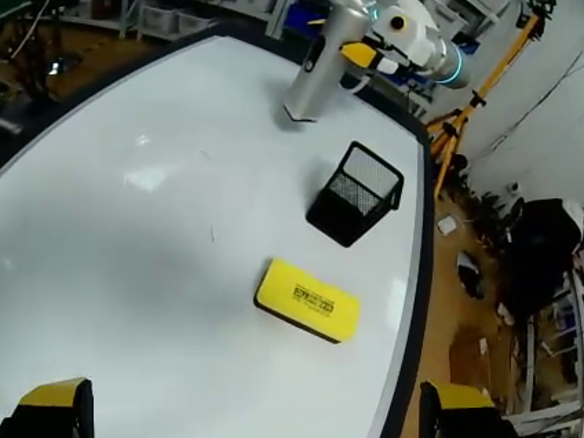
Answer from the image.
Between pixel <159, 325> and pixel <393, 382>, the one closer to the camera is pixel <159, 325>.
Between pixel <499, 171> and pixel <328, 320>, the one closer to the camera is pixel <328, 320>.
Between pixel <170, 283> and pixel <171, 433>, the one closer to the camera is pixel <171, 433>.
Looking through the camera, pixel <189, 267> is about 28.0 centimeters away.
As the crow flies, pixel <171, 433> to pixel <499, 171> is 299.7 centimeters.
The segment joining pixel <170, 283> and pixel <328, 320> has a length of 16.4 centimeters.
